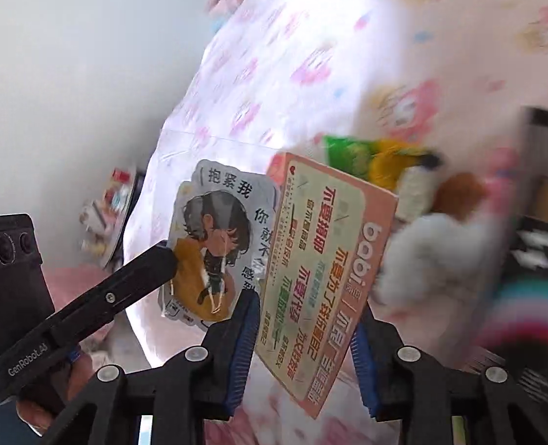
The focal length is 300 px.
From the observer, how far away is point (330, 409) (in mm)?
257

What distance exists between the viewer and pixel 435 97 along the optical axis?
26.5 cm

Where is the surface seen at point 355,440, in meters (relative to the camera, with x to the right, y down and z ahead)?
(0.072, 0.209, 0.223)

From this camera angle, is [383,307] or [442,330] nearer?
[442,330]

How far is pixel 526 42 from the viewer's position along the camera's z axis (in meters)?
0.189

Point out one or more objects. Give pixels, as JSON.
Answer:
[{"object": "snack packet", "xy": [379, 163]}, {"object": "sticker card", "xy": [218, 242]}, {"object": "babi card", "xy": [330, 276]}]

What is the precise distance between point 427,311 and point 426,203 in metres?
0.094

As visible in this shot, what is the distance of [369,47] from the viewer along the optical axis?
0.342 meters

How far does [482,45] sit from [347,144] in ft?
0.661

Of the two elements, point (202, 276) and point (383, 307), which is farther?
point (383, 307)

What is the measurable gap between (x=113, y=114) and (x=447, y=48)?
215.3cm

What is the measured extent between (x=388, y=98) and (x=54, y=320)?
0.393 meters

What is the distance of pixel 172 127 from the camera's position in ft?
2.868

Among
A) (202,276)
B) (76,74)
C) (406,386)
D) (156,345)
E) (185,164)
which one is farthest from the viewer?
(76,74)

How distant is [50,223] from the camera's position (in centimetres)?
186.7

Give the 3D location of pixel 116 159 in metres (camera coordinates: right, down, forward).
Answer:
(-1.159, -0.452, 1.960)

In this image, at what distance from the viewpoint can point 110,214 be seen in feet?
5.370

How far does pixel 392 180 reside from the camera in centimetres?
27.3
